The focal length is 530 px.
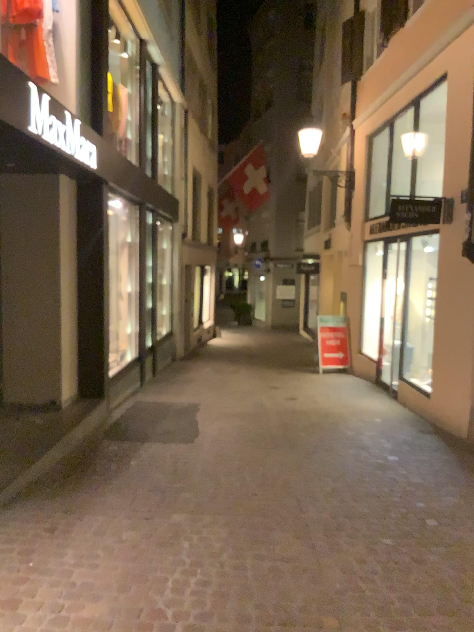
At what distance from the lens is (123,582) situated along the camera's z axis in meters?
2.84

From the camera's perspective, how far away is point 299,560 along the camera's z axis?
3.16m

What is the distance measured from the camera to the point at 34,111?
4129 millimetres

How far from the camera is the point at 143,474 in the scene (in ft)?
14.8

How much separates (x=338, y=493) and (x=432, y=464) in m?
1.24

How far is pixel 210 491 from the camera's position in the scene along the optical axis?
419cm

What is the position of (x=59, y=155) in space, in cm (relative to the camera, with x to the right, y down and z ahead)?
(-159, -138, 479)

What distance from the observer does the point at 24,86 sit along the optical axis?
148 inches

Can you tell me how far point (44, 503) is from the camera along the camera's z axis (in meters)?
3.76

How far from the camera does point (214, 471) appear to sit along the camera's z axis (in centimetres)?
465

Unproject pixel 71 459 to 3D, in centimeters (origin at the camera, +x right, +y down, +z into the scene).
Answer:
(-146, 133, 472)

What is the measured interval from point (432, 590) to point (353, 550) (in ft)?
1.76

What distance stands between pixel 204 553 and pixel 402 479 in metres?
2.10

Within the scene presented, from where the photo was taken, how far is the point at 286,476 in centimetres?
458

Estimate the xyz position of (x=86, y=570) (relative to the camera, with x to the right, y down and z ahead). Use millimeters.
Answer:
(-824, 1439, 2934)
